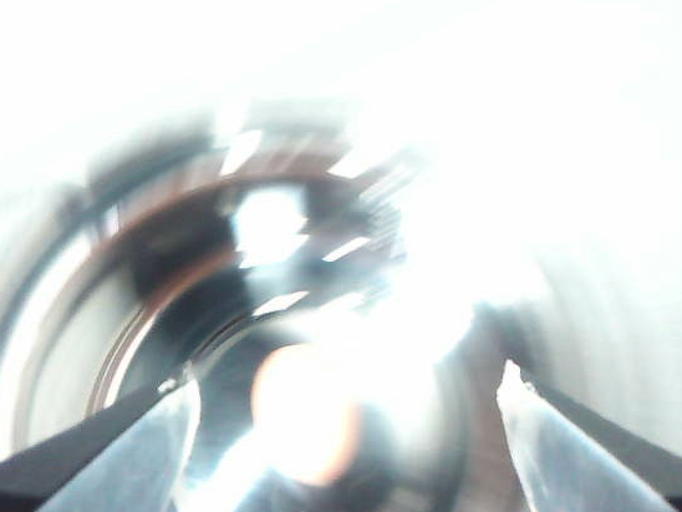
(1) Depth estimate for the surface at 57,55, please. Measure in centimetres.
Solution: 44.2 cm
(2) Depth estimate for the surface at 65,11, please. Measure in centimetres.
Solution: 45.9 cm
(3) Depth estimate for the surface at 619,398, please. Measure in centimetres.
Solution: 29.5 cm
(4) Depth estimate for the surface at 341,445, please. Measure in centimetres.
Solution: 29.2 cm
(5) Depth estimate for the surface at 600,343, please. Measure in centimetres.
Solution: 30.8 cm
(6) Depth estimate for the surface at 571,33, please. Measure in centimetres.
Solution: 47.9 cm
(7) What's the camera's distance to the surface at 500,14? Measure in centimetres.
Solution: 48.3 cm
